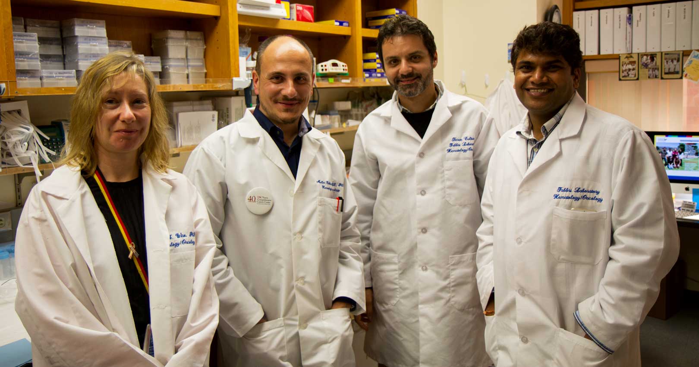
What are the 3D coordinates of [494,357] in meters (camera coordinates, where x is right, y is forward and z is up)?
(0.46, 1.73, -0.55)

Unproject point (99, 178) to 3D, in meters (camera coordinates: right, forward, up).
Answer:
(-0.62, 1.35, 0.01)

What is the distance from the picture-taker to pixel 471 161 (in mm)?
1977

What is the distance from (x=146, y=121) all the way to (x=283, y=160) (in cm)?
45

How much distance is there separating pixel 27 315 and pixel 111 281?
0.18m

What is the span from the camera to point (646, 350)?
325 centimetres

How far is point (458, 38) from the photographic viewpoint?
435cm

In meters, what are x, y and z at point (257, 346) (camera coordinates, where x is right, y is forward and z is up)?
(-0.27, 1.61, -0.48)

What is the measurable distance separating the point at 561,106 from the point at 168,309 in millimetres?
1220

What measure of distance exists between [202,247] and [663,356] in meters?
2.95

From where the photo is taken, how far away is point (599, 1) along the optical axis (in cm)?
412

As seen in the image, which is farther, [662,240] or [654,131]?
[654,131]

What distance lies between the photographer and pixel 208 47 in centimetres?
259

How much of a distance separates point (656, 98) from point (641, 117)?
17 cm

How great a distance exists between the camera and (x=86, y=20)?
2041 millimetres

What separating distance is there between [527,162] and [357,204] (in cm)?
69

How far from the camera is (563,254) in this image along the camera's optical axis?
150cm

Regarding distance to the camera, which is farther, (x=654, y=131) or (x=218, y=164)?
(x=654, y=131)

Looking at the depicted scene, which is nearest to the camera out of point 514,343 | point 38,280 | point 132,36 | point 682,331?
point 38,280

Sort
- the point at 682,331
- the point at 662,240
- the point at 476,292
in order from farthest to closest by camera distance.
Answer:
the point at 682,331 → the point at 476,292 → the point at 662,240

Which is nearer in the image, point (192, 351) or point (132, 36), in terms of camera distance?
point (192, 351)

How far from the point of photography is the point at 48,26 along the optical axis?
6.73 ft

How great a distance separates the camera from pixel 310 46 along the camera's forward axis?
340 centimetres
